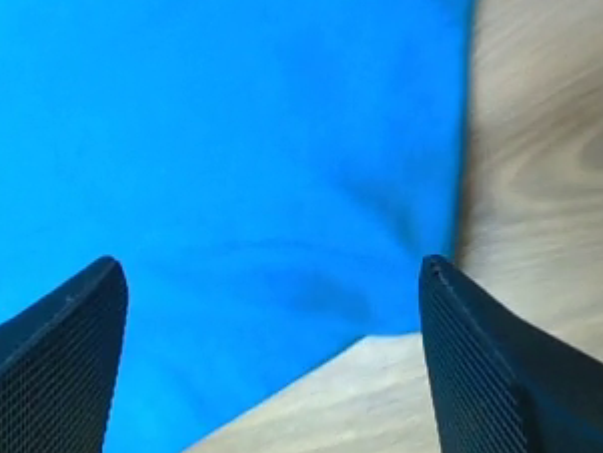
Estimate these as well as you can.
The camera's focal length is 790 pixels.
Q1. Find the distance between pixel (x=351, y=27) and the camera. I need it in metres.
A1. about 0.228m

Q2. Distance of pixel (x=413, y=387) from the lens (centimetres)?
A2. about 25.5cm

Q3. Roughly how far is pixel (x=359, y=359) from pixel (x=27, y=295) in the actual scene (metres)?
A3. about 0.133m

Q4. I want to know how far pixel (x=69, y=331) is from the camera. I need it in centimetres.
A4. about 11.3cm

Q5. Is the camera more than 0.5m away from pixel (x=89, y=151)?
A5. no

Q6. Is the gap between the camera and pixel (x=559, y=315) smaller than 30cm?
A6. yes

